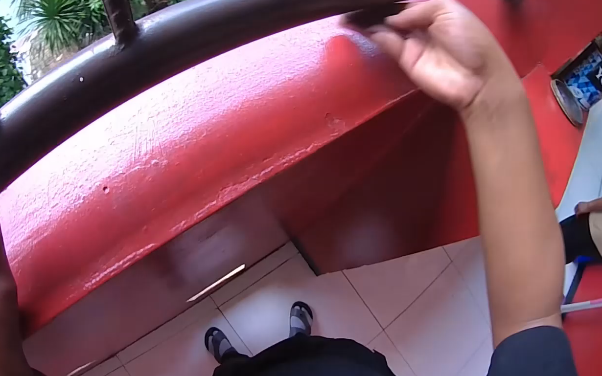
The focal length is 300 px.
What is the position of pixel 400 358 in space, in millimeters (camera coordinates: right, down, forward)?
(556, 923, 1391)

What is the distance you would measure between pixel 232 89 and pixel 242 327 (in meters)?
1.277

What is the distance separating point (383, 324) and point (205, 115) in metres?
1.512

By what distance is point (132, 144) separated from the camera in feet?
0.693

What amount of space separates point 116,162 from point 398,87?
27.0 cm

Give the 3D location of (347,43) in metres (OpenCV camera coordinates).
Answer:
(0.051, -0.155, 0.294)

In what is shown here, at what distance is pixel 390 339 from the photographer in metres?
1.394

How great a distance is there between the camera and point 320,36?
28.8 cm

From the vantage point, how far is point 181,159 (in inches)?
8.52

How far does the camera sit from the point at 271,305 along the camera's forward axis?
1351 millimetres

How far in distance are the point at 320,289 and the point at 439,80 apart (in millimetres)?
1361

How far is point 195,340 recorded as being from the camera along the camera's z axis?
120.4 cm

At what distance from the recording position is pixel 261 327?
4.213 feet

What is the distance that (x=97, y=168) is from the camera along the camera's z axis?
0.652 ft

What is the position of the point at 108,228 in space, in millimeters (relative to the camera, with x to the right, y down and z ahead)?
(-141, 28, 187)

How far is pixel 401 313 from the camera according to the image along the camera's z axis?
54.72 inches
